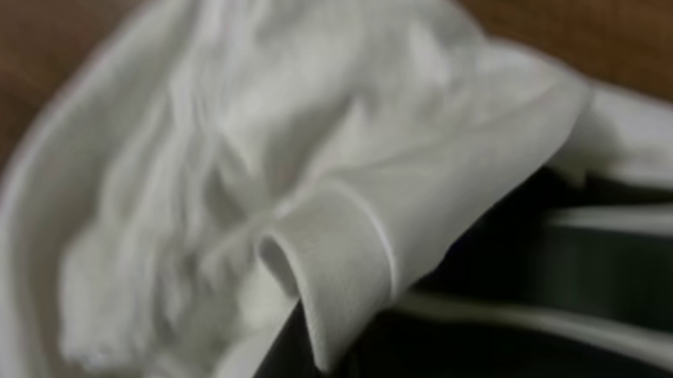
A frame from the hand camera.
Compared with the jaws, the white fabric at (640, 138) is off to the right.
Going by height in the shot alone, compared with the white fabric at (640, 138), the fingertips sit lower.
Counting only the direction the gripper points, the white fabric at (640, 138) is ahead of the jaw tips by 0.067 meters.
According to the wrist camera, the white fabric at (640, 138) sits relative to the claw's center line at 0.008 meters up.
